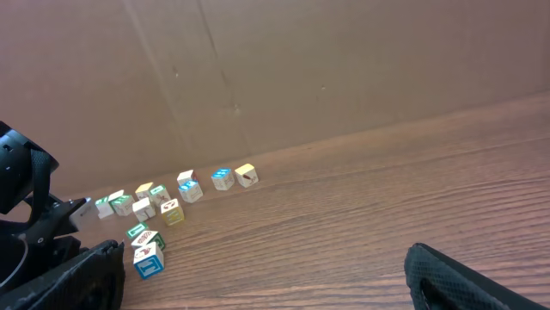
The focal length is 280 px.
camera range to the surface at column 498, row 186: 34.9 centimeters
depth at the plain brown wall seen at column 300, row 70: 56.6 centimeters
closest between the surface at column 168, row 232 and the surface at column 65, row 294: the surface at column 65, row 294
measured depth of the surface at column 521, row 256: 26.1 centimeters
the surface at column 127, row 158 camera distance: 71.4 centimeters
